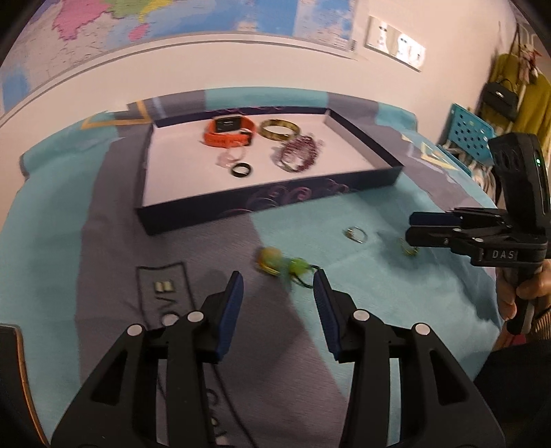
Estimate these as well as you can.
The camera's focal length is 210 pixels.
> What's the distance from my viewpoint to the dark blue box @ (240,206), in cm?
17.3
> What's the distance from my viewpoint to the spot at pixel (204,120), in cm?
26.9
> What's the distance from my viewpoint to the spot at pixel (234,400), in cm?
8.8
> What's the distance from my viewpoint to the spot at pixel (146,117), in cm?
28.0
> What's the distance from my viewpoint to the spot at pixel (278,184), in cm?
17.1
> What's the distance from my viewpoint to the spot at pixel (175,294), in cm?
12.7
